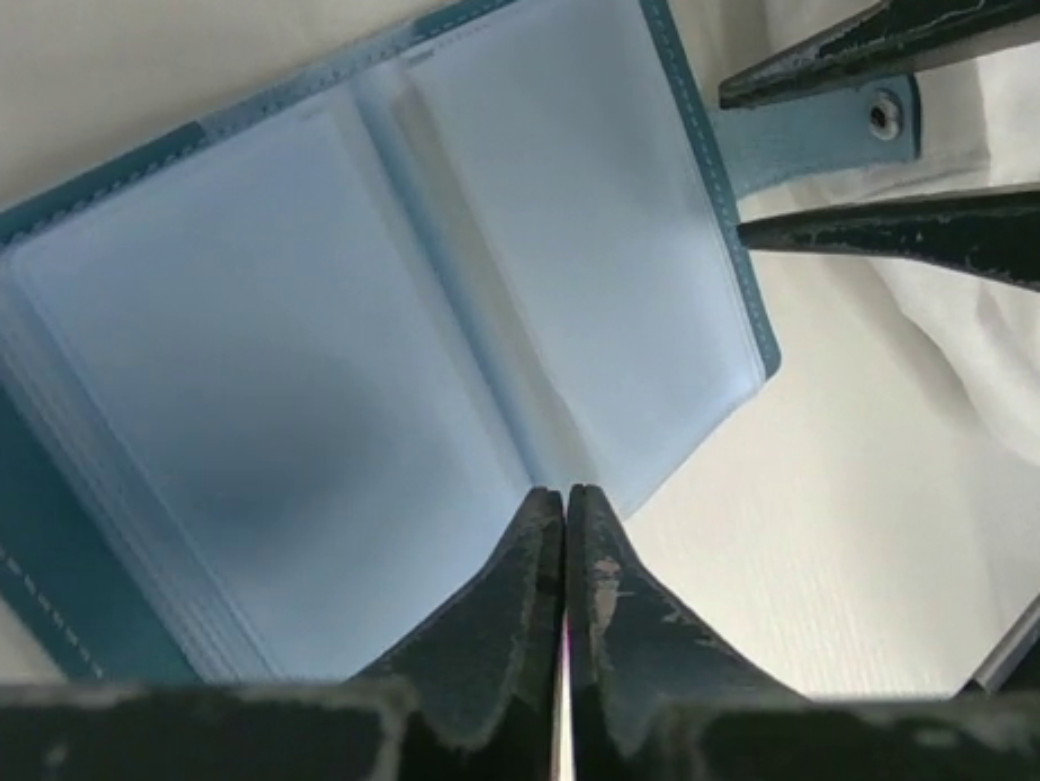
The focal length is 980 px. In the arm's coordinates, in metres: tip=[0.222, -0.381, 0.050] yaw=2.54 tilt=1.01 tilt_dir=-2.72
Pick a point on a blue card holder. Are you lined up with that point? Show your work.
Blue card holder: at (221, 385)
Spot straight below the gripper: (446, 480)
Error right in the image ≈ -0.040 m
Error up in the image ≈ 0.019 m
Image right, in the arm's axes = (cos(yaw), sin(yaw)) = (cos(2.54), sin(2.54)) = (-0.824, 0.566)
Image up, in the arm's axes = (-sin(yaw), cos(yaw)) = (-0.566, -0.824)
Move = error right · image right + error up · image up = -0.040 · (-0.824, 0.566) + 0.019 · (-0.566, -0.824) = (0.022, -0.038) m
New position = tip + move = (0.222, -0.381) + (0.022, -0.038) = (0.244, -0.419) m
Distance to move = √(0.022² + (-0.038)²) = 0.044 m
Lined up (within 0.02 m)? 0.044 ≥ 0.02, so no
